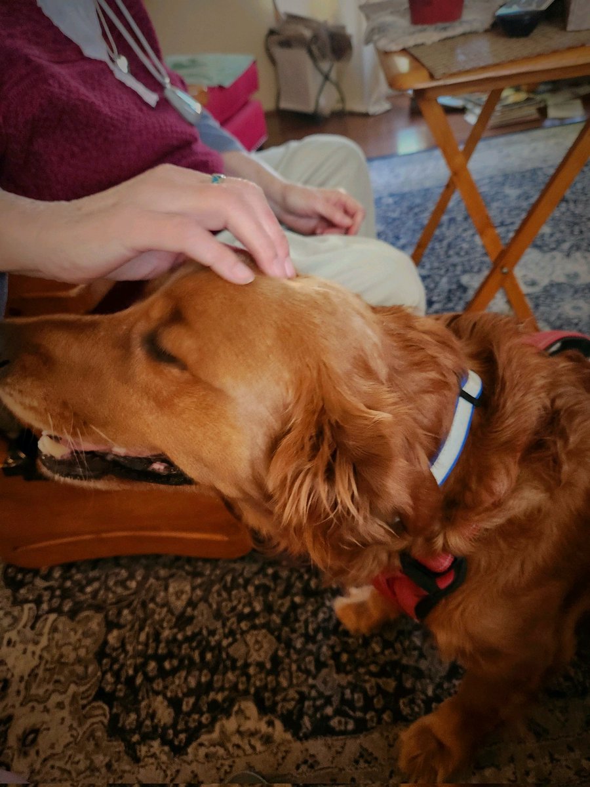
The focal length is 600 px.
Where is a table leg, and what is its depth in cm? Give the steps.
Location: (471, 196)
Edges: (422, 90), (526, 319)
Size in the image = √((526 - 422)² + (319 - 90)²) = 252 px
True size ≈ 45.0 cm
Distance = focal length · true size / size in the image = 600 · 45.0 / 252 = 107.1 cm
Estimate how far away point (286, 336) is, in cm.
57.8
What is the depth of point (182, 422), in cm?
60.8
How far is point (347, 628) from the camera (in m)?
0.856
